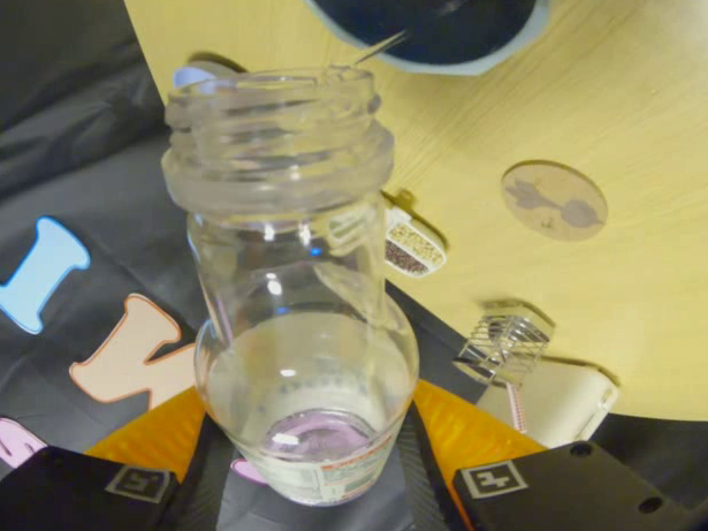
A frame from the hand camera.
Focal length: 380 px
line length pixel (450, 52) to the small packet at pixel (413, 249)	327 mm
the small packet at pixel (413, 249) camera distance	412 mm
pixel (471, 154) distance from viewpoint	264 mm
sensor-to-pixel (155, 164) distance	677 mm
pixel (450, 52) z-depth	91 mm
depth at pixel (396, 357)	104 mm
